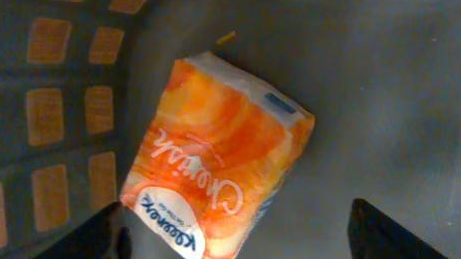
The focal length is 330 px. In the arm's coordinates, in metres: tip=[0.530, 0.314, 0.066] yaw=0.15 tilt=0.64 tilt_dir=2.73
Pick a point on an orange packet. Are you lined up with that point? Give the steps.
Orange packet: at (229, 133)
Spot straight below the gripper: (268, 195)
Gap right in the picture ≈ -0.016 m
Gap up in the picture ≈ 0.021 m
Picture right, in the arm's axes = (cos(yaw), sin(yaw)) = (cos(0.15), sin(0.15)) = (0.989, 0.149)
Picture up, in the arm's axes = (-sin(yaw), cos(yaw)) = (-0.149, 0.989)
Move = gap right × picture right + gap up × picture up = -0.016 × (0.989, 0.149) + 0.021 × (-0.149, 0.989) = (-0.019, 0.018) m
New position = tip + move = (0.530, 0.314) + (-0.019, 0.018) = (0.511, 0.332) m
Length of the move = √((-0.019)² + 0.018²) = 0.026 m
Lined up (within 0.02 m)? 0.026 ≥ 0.02, so no
